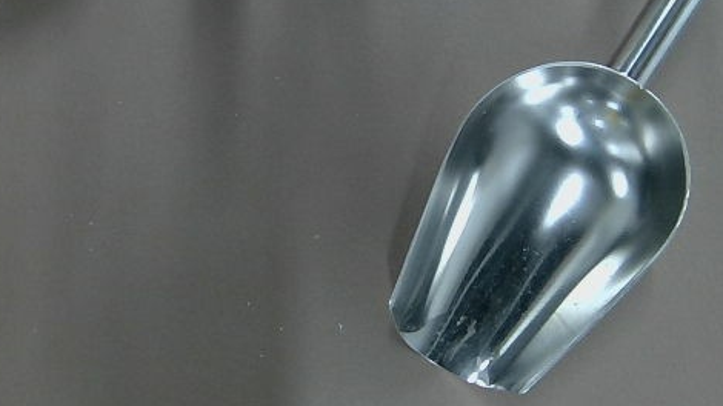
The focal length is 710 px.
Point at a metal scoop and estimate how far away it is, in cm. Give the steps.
Location: (559, 194)
Edge pixels: (533, 69), (685, 206)
Span in pixels = sqrt((685 - 533)^2 + (206 - 69)^2) = 205 px
Real span ≈ 8.2 cm
Depth = focal length * real span / span in pixels = 710 * 8.2 / 205 = 28.4 cm
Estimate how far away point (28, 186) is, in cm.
33.3
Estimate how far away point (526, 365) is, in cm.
30.2
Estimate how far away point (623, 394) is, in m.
0.321
